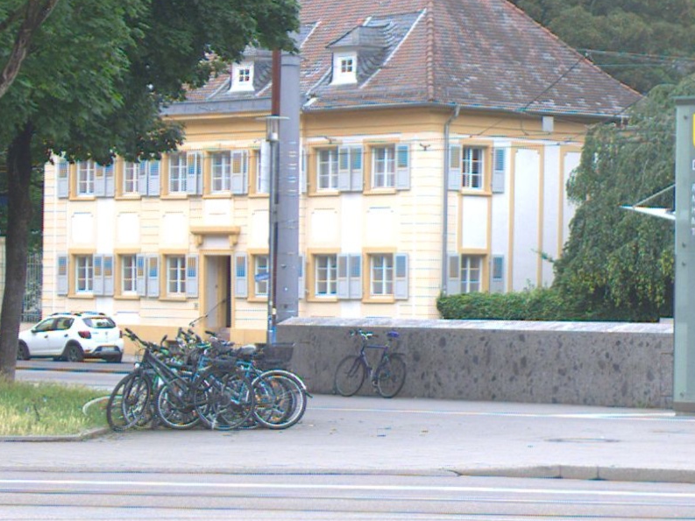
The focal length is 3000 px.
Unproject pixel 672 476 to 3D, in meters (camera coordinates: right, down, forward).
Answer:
(2.73, 1.81, 25.33)

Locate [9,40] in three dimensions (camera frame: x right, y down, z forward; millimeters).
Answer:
(-3760, -2430, 33337)

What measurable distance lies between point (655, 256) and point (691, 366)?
1399 inches

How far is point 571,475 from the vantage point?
83.0 feet

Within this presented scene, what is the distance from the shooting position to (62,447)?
27.4 metres

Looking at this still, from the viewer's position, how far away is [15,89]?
3633 cm

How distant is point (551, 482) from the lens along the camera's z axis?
24.2 metres

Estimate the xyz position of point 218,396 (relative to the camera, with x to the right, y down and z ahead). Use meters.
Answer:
(-1.41, 1.47, 32.88)

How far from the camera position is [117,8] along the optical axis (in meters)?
34.0

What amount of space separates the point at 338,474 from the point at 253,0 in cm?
1824

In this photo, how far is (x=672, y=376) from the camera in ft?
145

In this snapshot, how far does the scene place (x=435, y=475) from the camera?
82.0 ft

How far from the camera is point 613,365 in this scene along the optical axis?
4528cm

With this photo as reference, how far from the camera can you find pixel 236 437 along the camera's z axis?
98.7 feet

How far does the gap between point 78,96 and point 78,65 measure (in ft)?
13.1
